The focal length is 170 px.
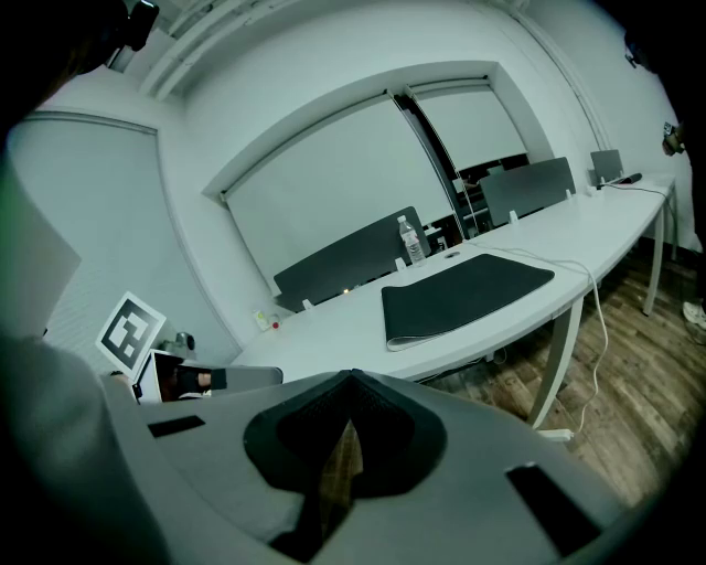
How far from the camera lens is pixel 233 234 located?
97.7 cm

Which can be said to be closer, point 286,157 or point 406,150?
point 406,150

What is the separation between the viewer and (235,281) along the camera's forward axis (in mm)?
886

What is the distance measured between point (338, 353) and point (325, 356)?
0.03 m

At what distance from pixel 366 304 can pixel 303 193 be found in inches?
29.52

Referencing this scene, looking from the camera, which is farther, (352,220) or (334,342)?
(352,220)

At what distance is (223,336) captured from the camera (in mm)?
717

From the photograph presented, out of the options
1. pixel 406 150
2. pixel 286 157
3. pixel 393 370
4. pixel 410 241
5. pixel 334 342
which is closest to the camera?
pixel 393 370

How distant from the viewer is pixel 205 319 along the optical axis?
26.00 inches

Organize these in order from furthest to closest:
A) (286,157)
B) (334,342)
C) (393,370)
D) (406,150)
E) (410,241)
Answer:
(286,157) > (406,150) > (410,241) > (334,342) > (393,370)

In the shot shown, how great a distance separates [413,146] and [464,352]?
3.432 ft

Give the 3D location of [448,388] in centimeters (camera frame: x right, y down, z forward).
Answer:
(54.4, 57.9, 78.2)

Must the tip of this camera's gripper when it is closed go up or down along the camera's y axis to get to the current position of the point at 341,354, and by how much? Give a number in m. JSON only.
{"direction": "down", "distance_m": 0.106}

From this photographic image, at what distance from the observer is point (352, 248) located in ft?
2.52

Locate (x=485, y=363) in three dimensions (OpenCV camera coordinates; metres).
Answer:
(0.783, 0.451, 0.772)

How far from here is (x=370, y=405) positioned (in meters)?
0.08

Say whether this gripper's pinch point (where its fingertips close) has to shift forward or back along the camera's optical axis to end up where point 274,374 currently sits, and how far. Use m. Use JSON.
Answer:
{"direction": "forward", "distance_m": 0.045}

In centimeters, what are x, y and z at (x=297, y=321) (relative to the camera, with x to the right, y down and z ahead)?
(-26.7, 17.1, 78.2)

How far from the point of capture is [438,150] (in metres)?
0.79

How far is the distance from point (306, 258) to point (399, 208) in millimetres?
576

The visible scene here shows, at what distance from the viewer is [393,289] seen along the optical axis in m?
0.54

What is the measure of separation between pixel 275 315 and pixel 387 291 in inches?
27.31

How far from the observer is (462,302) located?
0.33 m

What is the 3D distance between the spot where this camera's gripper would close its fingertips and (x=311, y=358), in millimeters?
354

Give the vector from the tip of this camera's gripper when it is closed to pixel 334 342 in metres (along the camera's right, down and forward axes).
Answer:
(-0.040, 0.100, 0.334)

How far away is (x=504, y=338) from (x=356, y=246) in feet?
2.15

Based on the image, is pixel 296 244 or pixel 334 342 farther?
pixel 296 244
